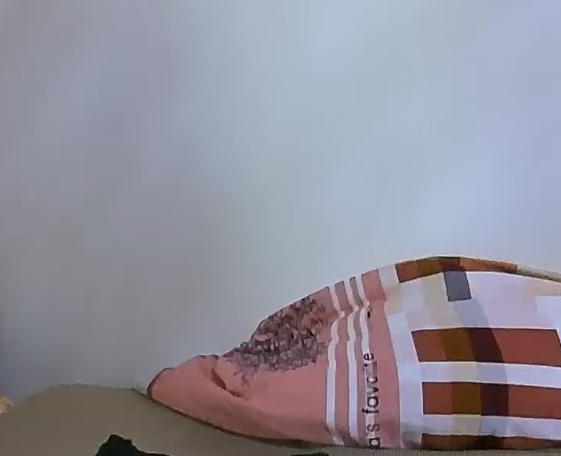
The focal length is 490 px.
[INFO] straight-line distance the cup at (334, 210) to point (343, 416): Not found.
